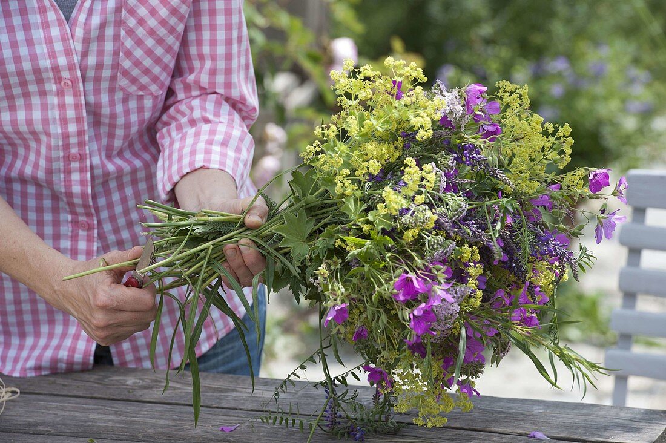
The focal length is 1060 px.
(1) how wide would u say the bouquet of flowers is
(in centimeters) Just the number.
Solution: 34.7
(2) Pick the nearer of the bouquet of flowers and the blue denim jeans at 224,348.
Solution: bouquet of flowers
